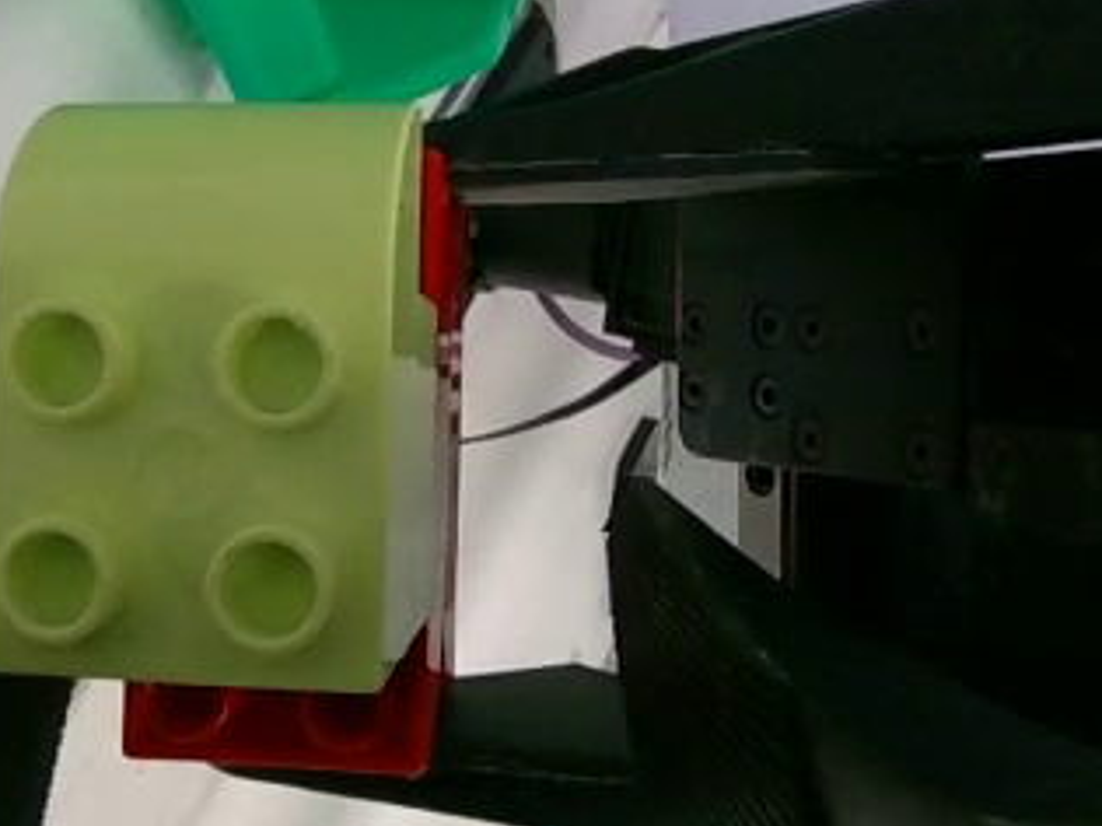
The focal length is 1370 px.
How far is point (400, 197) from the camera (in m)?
0.10
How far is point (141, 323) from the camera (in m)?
0.10
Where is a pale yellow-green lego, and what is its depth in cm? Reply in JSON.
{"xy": [211, 446], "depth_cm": 9.9}
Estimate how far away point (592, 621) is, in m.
1.02
